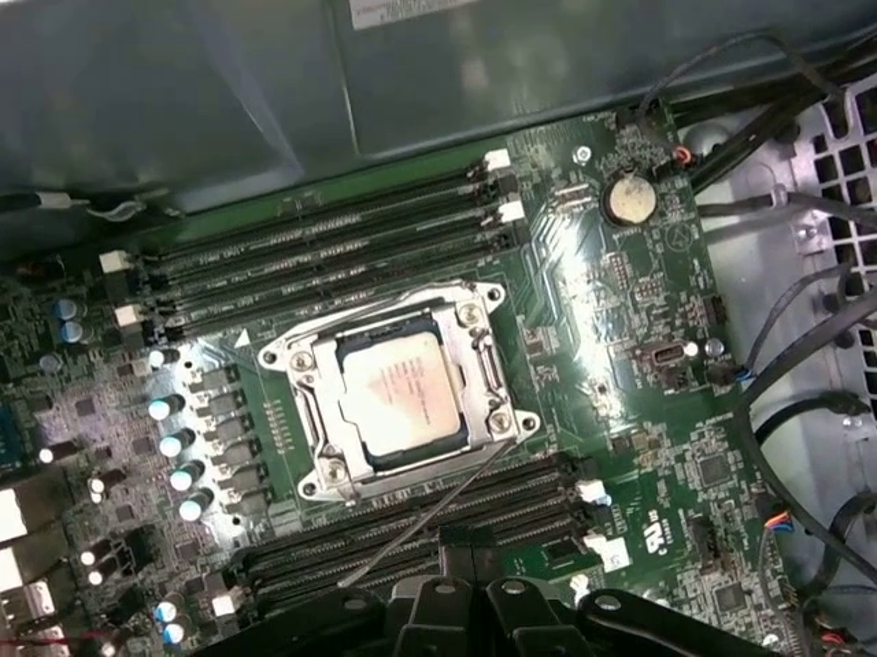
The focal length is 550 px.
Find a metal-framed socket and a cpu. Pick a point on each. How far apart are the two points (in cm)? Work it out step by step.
Metal-framed socket: at (483, 362), depth ≈ 22.1 cm
Cpu: at (396, 398), depth ≈ 21.5 cm
Gap across the image ≈ 3.7 cm
Depth gap = 22.1 − 21.5 = 0.6 cm
Distance = √(gap across the image² + depth gap²) = √(3.7² + 0.6²) = 3.7 cm
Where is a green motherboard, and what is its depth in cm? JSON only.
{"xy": [644, 314], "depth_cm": 23.2}
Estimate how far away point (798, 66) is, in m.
0.21
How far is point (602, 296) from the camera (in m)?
0.23
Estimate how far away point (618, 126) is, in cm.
22.9
